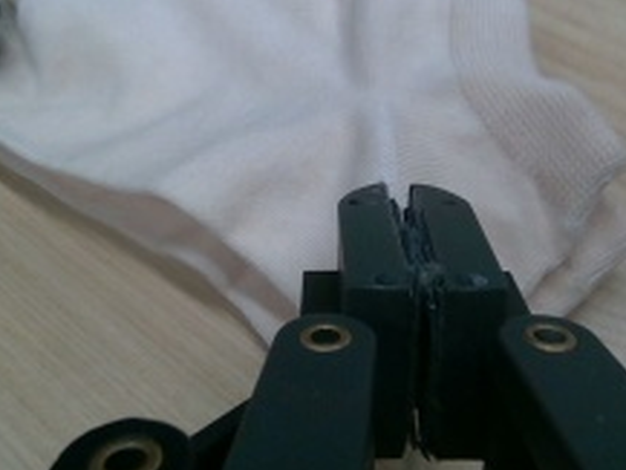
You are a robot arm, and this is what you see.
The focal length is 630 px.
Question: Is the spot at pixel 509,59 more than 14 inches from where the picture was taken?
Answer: Nope.

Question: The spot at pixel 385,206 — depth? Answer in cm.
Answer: 9.5 centimetres.

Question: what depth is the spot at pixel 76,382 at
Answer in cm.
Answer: 13.9 centimetres.

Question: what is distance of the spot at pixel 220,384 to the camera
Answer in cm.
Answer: 13.3 centimetres.

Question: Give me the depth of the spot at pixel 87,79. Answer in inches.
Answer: 6.8 inches.

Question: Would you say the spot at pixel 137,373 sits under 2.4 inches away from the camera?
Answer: Nope.

